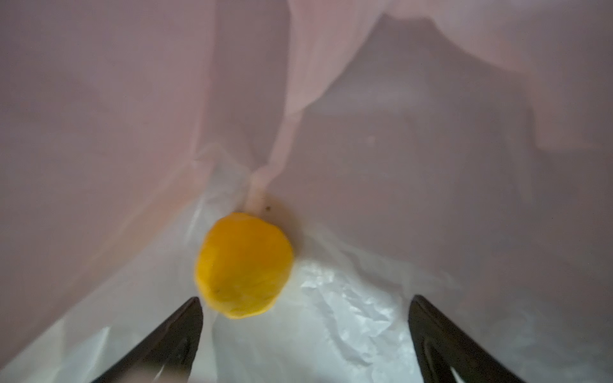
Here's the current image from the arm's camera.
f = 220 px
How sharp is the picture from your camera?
Soft and blurry
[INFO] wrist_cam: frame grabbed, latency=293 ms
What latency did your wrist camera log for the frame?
293 ms
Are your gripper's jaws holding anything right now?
No, there is nothing between the jaws.
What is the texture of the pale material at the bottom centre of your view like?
It looks crinkled and slightly shiny.
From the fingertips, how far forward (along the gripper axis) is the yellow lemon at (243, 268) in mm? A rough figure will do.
about 23 mm
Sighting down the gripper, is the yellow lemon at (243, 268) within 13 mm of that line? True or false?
false
